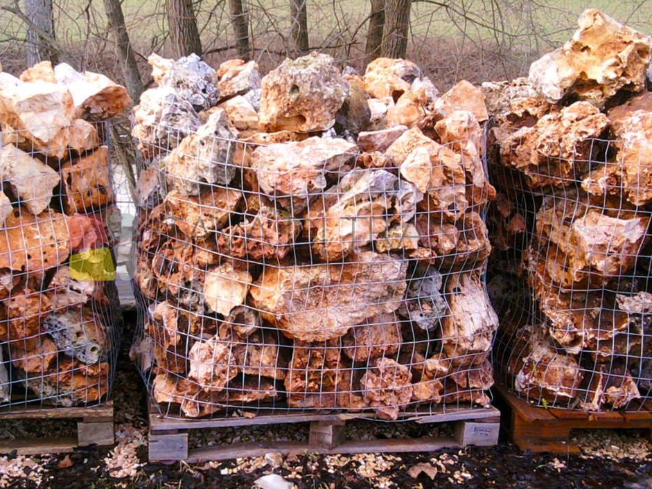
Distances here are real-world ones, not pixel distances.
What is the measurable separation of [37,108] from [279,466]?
1986mm

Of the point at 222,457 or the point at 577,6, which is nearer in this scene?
the point at 222,457

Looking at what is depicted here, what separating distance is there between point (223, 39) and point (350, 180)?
4287 millimetres

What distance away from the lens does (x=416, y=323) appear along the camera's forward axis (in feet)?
11.1

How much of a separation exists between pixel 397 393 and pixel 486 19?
4477mm

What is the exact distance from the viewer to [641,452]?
143 inches

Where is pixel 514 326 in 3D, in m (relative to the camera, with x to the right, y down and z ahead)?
(1.03, 0.45, 3.90)

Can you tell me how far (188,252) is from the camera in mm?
3219

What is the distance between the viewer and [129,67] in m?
5.94

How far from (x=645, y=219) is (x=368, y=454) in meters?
1.70

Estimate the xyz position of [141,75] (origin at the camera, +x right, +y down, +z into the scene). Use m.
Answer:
(-1.82, -1.68, 6.74)

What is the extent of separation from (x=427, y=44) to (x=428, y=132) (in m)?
4.14

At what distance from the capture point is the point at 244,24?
661 centimetres

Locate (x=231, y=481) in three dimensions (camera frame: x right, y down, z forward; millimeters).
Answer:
(-433, 1078, 3127)

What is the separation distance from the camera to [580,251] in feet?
11.1

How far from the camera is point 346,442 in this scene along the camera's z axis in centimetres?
346

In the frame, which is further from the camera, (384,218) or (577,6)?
(577,6)

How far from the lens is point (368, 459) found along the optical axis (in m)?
3.36

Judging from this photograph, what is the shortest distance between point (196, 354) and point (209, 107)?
52.3 inches

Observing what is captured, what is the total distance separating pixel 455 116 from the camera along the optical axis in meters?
3.36
